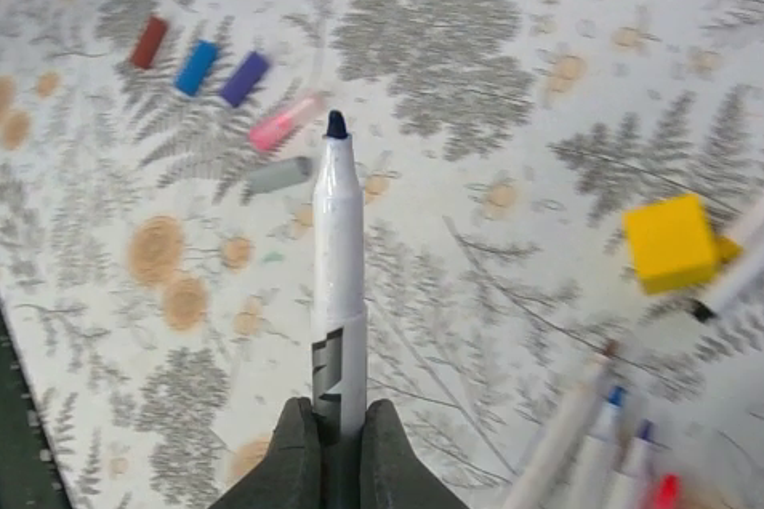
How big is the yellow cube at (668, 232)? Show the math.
True size ~ 3.1 cm
Edges: (659, 201), (684, 287)
Apparent size = sqrt((684 - 659)**2 + (287 - 201)**2) = 90 px
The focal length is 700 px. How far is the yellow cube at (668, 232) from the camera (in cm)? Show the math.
Distance from the camera = focal length * true size / apparent size = 700 * 3.1 / 90 = 24.1 cm
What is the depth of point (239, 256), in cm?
35.2
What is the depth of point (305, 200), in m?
0.34
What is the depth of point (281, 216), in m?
0.34
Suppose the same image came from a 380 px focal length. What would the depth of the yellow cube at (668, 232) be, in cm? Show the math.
Distance from the camera = focal length * true size / apparent size = 380 * 3.1 / 90 = 13.1 cm
